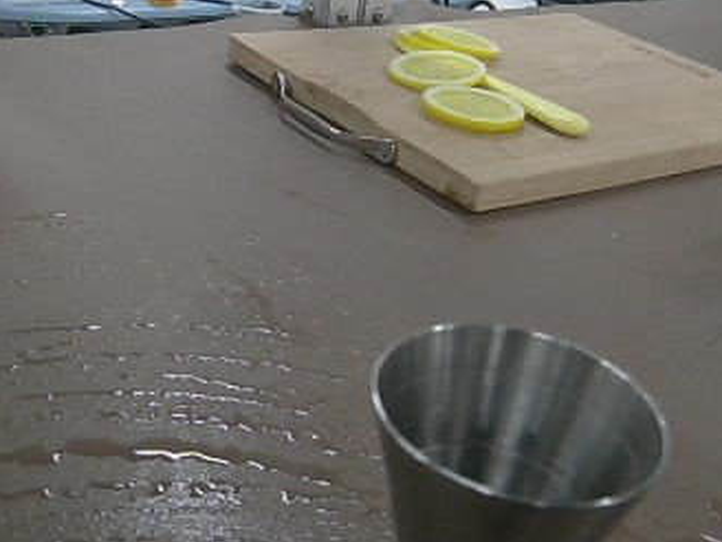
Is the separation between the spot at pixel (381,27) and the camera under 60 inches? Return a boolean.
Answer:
true
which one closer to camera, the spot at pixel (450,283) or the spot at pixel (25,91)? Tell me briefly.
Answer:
the spot at pixel (450,283)
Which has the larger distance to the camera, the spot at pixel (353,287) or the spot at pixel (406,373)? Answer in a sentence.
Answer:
The spot at pixel (353,287) is the farther one.
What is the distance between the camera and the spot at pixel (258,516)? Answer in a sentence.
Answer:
I'd say 11.9 inches.
